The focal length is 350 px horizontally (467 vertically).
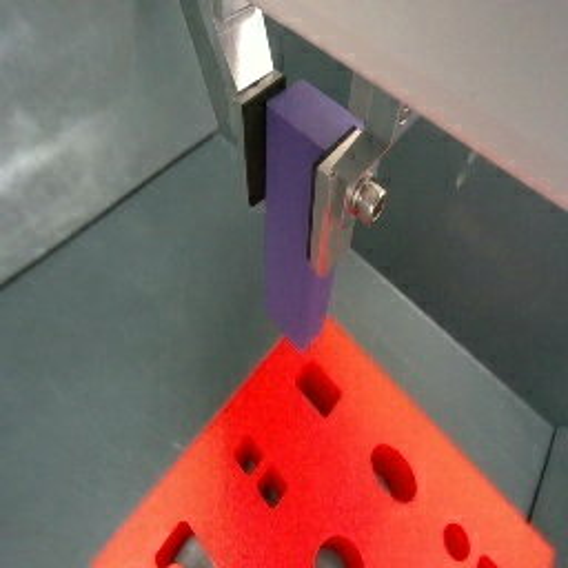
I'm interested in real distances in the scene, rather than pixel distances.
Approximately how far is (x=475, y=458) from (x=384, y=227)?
19.8 cm

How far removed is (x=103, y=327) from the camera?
1.183ft

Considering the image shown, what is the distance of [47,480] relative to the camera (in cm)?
29.2

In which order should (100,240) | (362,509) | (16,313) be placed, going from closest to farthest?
(362,509), (16,313), (100,240)

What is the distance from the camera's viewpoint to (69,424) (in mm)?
314

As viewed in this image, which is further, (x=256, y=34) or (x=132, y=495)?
(x=132, y=495)

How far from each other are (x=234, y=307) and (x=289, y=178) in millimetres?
250

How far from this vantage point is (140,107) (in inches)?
17.87

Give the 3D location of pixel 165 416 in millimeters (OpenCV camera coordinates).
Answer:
(-105, 93, 323)

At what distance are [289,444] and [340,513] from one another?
52 mm

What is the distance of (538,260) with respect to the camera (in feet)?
1.006

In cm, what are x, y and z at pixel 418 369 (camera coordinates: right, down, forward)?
(14.8, 6.7, 36.3)

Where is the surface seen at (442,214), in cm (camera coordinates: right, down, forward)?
(16.8, -5.3, 35.0)

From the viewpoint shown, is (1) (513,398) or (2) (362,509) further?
(1) (513,398)

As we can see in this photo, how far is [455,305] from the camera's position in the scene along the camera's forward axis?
370 millimetres

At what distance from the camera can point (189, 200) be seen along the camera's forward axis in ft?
1.480

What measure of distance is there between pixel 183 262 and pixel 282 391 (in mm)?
185

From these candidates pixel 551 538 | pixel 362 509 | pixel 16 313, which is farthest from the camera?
pixel 16 313

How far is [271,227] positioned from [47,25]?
1.327 ft

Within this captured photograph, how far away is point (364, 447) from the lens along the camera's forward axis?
273 mm

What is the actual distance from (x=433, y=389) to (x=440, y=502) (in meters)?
0.111

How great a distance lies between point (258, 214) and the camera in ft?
1.472

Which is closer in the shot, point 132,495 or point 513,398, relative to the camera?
point 132,495
